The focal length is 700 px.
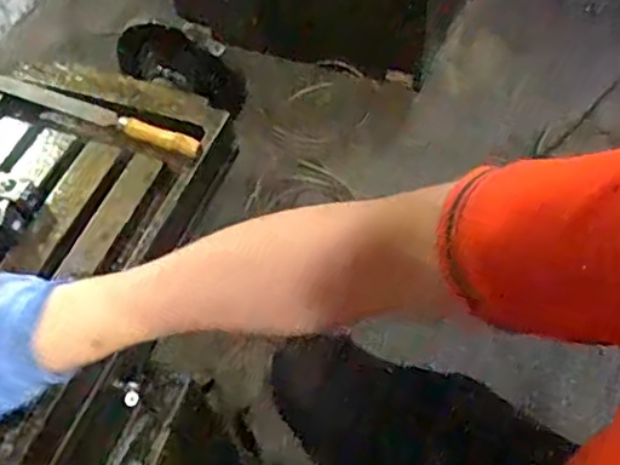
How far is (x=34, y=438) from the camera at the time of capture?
528 mm

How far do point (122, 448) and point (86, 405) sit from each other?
112 millimetres

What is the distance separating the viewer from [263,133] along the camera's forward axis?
164.9 cm

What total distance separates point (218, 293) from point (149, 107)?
34.1 centimetres

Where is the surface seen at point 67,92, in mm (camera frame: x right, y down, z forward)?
(-242, -139, 690)

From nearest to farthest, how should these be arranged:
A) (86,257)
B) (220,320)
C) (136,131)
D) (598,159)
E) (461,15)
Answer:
(598,159), (220,320), (86,257), (136,131), (461,15)

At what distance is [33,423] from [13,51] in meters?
1.871

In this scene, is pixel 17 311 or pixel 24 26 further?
pixel 24 26

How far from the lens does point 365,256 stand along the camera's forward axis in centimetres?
39.0

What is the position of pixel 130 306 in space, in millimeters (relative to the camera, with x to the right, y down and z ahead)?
(-106, 44, 410)

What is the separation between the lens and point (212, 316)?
0.405 metres

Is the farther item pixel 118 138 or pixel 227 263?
pixel 118 138

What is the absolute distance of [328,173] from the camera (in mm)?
1687

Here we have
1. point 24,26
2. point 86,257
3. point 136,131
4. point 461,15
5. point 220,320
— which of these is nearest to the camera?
point 220,320

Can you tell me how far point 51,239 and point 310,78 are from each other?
119.2cm

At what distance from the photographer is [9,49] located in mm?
2105

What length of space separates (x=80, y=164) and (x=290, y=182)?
40.30 inches

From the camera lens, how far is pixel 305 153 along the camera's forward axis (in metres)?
1.659

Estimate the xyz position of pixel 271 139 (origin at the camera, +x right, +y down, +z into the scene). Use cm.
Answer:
(-9.2, -22.0, 164.7)

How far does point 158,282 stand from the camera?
1.350 feet

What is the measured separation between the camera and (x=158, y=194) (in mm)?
608

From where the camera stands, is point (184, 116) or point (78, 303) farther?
point (184, 116)

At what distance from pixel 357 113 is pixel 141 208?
1105 mm
